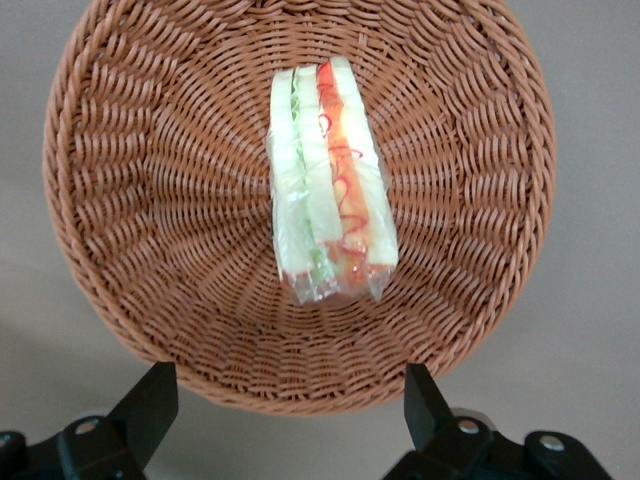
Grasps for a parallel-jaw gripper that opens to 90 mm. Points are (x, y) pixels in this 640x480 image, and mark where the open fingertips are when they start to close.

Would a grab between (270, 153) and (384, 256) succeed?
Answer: No

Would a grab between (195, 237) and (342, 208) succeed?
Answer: No

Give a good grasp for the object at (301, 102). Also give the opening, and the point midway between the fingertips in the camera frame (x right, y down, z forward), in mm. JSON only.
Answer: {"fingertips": [[249, 209], [410, 186]], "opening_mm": 76, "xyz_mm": [3, -22, 183]}

